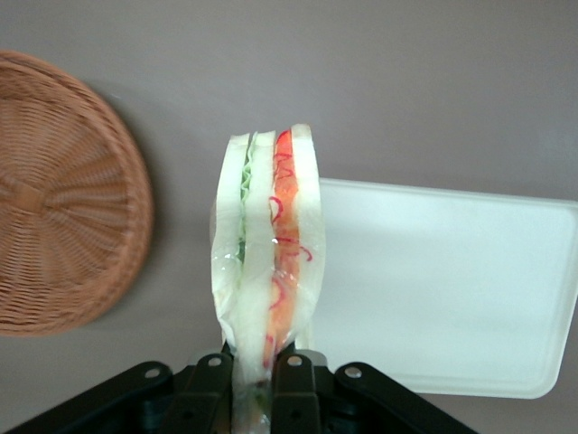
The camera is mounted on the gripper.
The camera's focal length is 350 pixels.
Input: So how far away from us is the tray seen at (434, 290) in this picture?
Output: About 44.5 cm from the camera.
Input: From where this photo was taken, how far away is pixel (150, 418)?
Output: Maybe 10.5 cm.
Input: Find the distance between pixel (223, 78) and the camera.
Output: About 39.4 cm from the camera.
